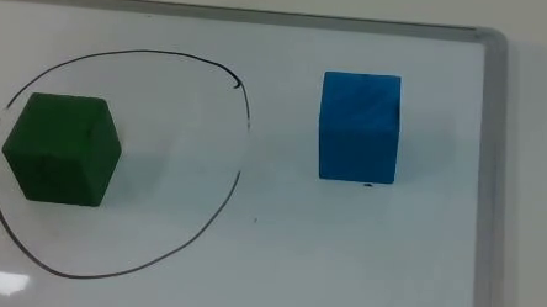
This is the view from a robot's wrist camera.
Input: Should I advise someone starting from the blue cube at (359, 126) to search to the left in the image for the green cube at (62, 148)?
Output: yes
Input: Which way should the blue cube at (359, 126) slide to get farther from the centre of the photo, left or right?
Output: right
Input: If someone looks at a mirrored copy of this photo, which side, left or right, should they search for the green cube at (62, 148)?
Output: right
